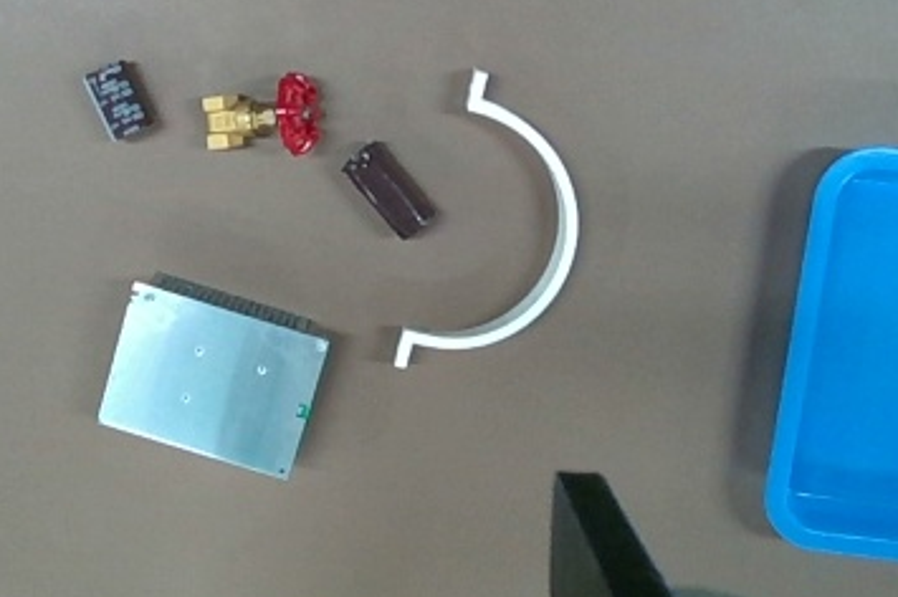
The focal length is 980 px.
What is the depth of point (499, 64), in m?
0.634
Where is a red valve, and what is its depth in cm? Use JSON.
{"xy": [266, 120], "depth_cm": 62.6}
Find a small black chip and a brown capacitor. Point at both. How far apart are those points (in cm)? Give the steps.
Small black chip: at (117, 99), depth ≈ 63.0 cm
Brown capacitor: at (388, 188), depth ≈ 62.2 cm
Gap across the image ≈ 18.2 cm
Depth gap = 63.0 − 62.2 = 0.8 cm
Straight-line distance = √(gap across the image² + depth gap²) = √(18.2² + 0.8²) = 18.2 cm
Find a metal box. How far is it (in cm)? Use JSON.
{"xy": [221, 375], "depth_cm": 62.8}
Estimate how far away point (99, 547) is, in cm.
68.4
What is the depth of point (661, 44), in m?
0.628
